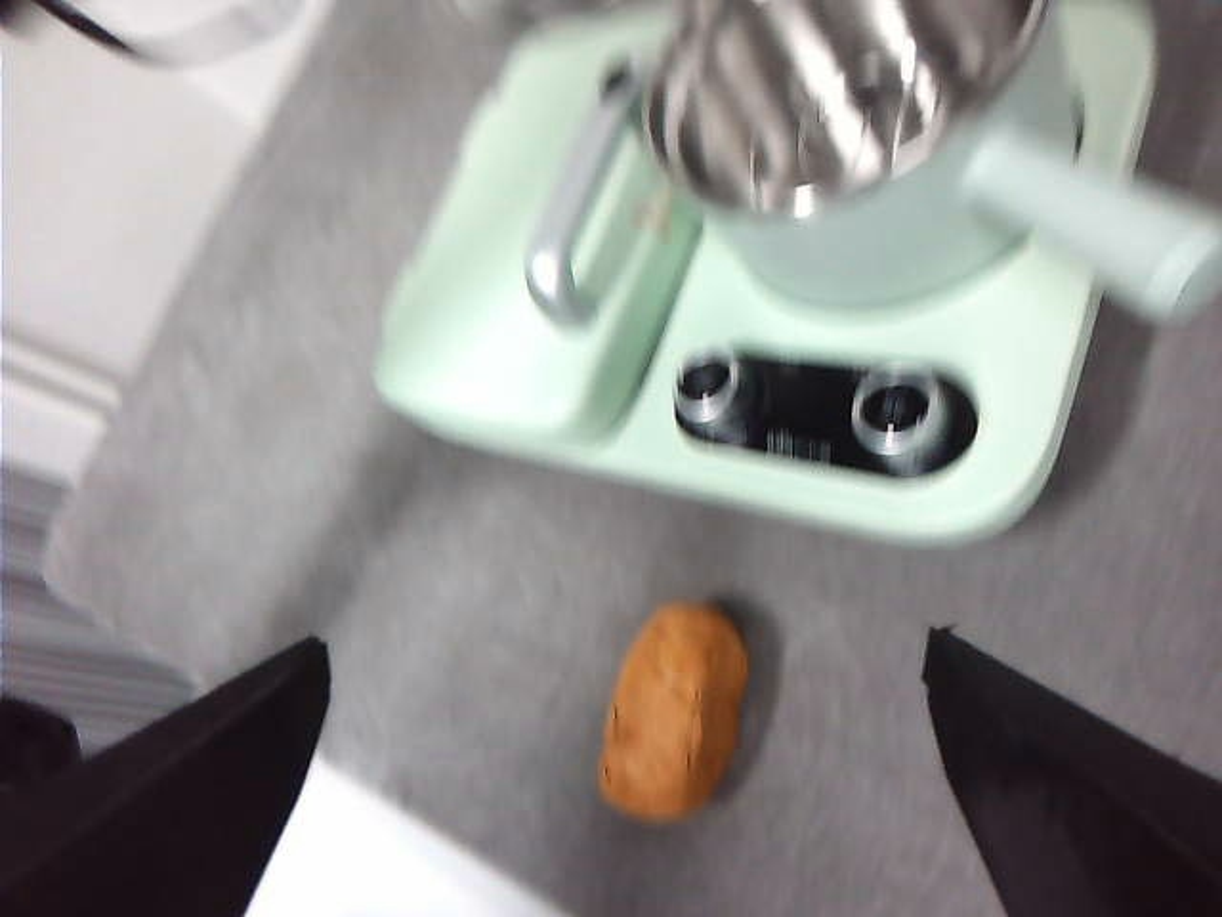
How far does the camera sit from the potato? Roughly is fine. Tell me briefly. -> Seen from the camera, the potato lies at a depth of 358 mm.
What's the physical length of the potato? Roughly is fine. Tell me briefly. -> The longest side of the potato is approximately 90 mm.
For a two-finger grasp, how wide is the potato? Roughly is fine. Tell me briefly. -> Width-wise, the potato comes in at 56 mm.
